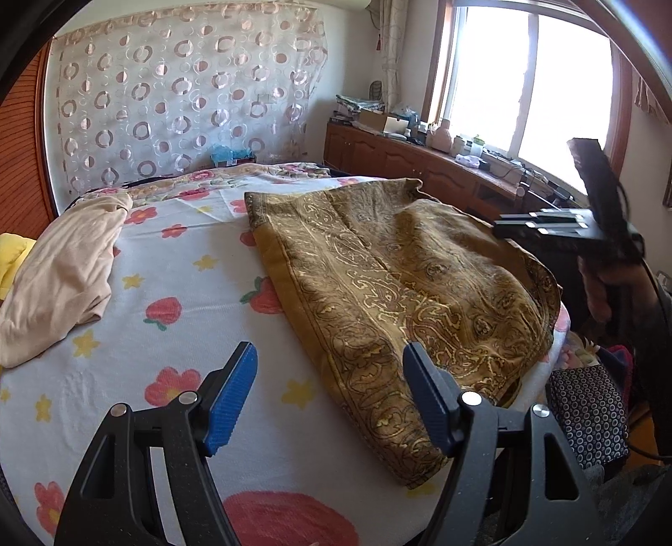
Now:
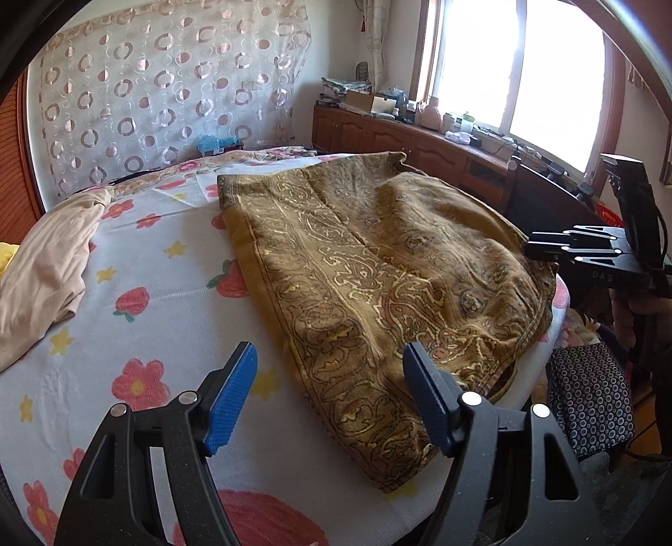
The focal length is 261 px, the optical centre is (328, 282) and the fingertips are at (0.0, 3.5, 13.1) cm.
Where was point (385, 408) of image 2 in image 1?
[412, 416]
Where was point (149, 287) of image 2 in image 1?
[181, 298]
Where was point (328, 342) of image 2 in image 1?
[363, 358]
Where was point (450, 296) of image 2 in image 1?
[465, 320]
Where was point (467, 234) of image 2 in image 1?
[478, 262]
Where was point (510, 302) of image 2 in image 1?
[517, 326]
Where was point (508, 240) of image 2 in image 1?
[516, 267]
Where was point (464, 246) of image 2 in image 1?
[476, 274]
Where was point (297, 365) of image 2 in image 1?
[335, 378]
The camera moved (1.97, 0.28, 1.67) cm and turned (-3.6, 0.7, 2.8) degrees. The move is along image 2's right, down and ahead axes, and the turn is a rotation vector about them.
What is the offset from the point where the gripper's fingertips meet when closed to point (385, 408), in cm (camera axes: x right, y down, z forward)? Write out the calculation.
Match in image 1: (412, 416)
Lens distortion: too large to triangulate
Depth by eye ≈ 10.2 cm
Right of the camera ≈ 2.5 cm
Down from the camera ≈ 5.5 cm
Offset = (right, down, depth) - fingertips = (2.5, 5.5, 10.2) - (0.0, 3.5, 13.1) = (2.5, 2.0, -2.9) cm
Is that point where the fingertips would close? maybe
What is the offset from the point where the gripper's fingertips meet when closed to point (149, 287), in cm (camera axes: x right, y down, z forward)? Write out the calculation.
Match in image 1: (181, 298)
Lens distortion: too large to triangulate
Depth by eye ≈ 17.0 cm
Right of the camera ≈ -14.1 cm
Down from the camera ≈ 0.4 cm
Offset = (right, down, depth) - fingertips = (-14.1, 0.4, 17.0) - (0.0, 3.5, 13.1) = (-14.1, -3.1, 3.9) cm
Is that point where the fingertips would close? no
